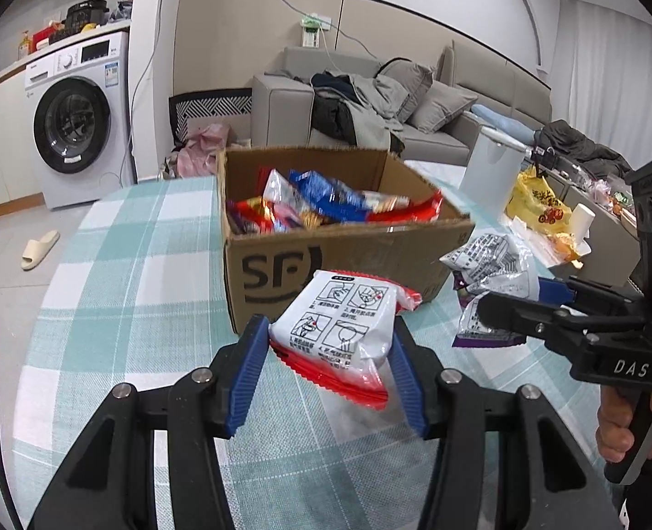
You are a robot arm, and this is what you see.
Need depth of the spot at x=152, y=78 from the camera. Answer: 4.1 feet
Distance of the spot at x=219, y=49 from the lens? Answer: 5.8 feet
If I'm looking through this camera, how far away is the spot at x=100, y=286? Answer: 1.0 feet
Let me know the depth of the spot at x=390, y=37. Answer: 6.4 feet
